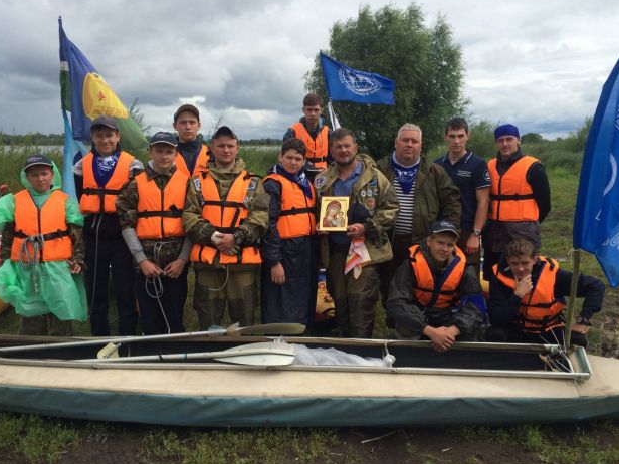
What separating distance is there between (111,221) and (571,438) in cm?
380

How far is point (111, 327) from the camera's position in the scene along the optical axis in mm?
5370

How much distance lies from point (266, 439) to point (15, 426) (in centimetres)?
172

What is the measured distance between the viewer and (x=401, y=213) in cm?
429

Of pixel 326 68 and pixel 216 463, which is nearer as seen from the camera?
pixel 216 463

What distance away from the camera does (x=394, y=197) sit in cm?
399

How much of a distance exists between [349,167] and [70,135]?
10.6 feet

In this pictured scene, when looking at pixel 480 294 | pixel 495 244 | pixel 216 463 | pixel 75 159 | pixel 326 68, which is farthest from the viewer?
pixel 326 68

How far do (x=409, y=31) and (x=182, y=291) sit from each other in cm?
2063

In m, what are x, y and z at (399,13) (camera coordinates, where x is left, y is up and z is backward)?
(-4.07, 9.91, -22.20)

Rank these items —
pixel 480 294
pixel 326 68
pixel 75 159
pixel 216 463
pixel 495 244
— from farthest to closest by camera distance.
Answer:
1. pixel 326 68
2. pixel 75 159
3. pixel 495 244
4. pixel 480 294
5. pixel 216 463

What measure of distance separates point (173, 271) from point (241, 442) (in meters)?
1.42

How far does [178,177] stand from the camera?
3.97 metres

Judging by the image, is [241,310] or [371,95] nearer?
[241,310]

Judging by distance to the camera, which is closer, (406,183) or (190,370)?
(190,370)

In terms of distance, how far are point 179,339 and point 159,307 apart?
0.33 metres

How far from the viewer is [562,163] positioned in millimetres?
24615

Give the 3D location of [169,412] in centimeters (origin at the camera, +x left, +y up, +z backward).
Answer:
(91, -117, -322)

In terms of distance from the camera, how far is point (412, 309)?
3733 millimetres

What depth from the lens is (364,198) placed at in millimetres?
3932

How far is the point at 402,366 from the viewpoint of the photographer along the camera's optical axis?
12.9 ft

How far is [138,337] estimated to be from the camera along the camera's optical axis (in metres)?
3.86

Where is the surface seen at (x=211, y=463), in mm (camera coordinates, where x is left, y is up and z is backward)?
(592, -1399, -2997)
